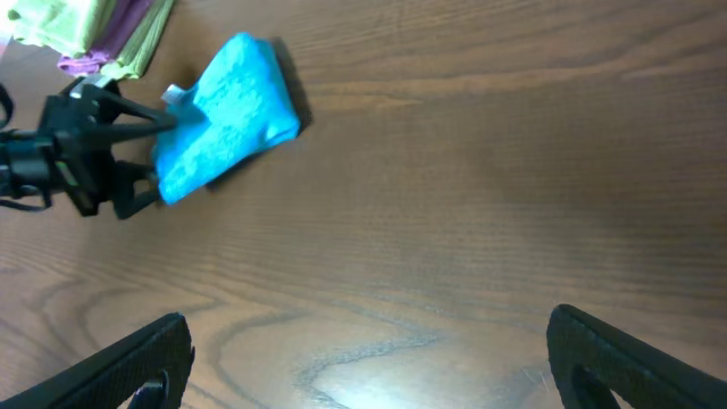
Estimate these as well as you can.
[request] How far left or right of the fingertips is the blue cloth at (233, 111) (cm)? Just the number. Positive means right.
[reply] -12.1
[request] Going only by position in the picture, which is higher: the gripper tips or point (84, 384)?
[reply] the gripper tips
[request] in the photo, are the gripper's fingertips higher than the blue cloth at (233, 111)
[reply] no
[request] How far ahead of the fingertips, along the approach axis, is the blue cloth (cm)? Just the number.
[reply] 27.8
